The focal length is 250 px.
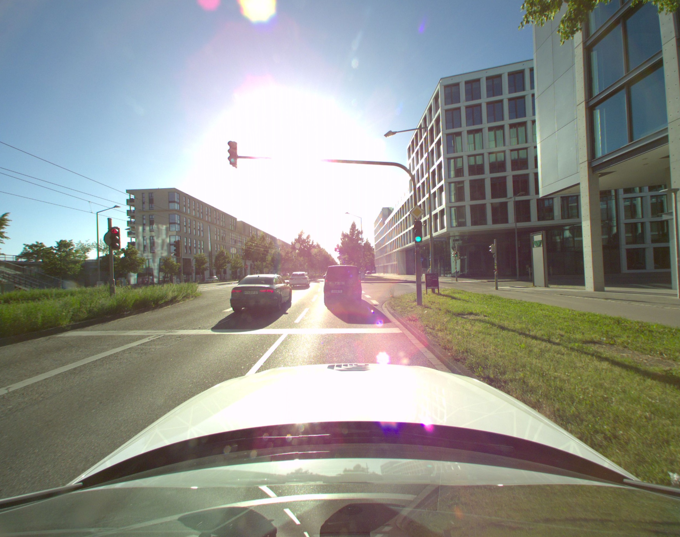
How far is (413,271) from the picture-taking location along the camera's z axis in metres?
69.7

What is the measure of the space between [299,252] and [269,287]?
47.2 metres

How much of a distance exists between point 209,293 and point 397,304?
1572cm

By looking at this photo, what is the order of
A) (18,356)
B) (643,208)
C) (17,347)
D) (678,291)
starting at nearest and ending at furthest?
1. (18,356)
2. (17,347)
3. (678,291)
4. (643,208)

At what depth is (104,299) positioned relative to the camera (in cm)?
831

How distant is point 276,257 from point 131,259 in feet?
128

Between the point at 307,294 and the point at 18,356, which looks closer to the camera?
the point at 18,356

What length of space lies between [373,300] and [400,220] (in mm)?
54199

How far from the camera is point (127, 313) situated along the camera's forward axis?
886 centimetres

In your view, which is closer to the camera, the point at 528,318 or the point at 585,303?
the point at 528,318

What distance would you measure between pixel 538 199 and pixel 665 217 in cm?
2290

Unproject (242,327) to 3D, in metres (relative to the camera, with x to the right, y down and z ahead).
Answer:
(-2.78, 1.64, 6.94)

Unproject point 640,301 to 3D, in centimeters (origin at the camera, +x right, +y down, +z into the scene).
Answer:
(1161, 136, 1000)

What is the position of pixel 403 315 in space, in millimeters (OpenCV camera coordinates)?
(1730, 1411, 7433)

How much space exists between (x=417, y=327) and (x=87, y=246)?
3989 inches

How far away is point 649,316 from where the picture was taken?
7.60 m

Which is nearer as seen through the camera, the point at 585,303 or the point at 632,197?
the point at 585,303

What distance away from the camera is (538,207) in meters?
32.8

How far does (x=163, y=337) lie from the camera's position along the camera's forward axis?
6.11 metres

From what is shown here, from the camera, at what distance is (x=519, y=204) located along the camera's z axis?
109 ft

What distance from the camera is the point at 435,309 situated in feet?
26.1

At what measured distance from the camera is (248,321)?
7873 mm

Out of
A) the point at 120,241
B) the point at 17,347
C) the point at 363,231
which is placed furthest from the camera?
the point at 363,231
